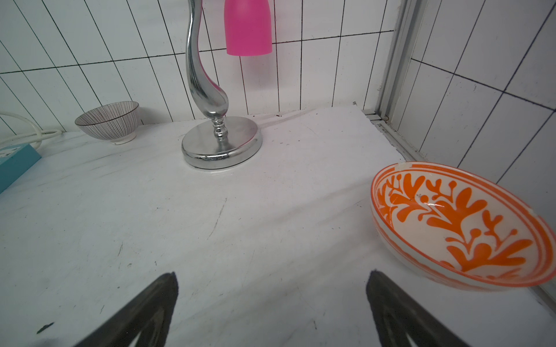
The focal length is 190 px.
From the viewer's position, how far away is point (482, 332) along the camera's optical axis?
0.475 feet

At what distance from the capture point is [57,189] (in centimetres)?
30.6

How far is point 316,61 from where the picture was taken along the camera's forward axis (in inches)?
16.17

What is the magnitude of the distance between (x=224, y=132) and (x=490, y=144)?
38.3cm

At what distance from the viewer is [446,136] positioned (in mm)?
311

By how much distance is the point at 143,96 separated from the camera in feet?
1.469

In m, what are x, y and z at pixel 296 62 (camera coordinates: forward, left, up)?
(0.413, -0.055, 0.219)

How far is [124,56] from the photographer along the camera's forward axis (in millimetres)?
405

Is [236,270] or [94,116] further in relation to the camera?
[94,116]

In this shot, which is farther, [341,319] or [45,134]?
[45,134]

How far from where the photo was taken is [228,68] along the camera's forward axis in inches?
16.43

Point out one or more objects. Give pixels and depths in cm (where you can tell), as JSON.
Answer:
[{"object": "striped bowl", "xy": [109, 121], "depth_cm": 35.8}, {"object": "chrome stand", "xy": [221, 141], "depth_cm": 34.4}, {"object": "pink glass", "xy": [248, 27]}, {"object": "orange-patterned bowl", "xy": [456, 222], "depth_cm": 19.1}]

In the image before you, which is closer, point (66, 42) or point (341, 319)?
point (341, 319)

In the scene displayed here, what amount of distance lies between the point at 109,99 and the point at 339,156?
523 mm

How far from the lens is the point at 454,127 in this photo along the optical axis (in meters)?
0.296

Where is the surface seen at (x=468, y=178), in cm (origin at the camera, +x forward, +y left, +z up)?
(18.8, -19.2, -0.5)

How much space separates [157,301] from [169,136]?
1.308ft

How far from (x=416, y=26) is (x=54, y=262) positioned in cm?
62.3
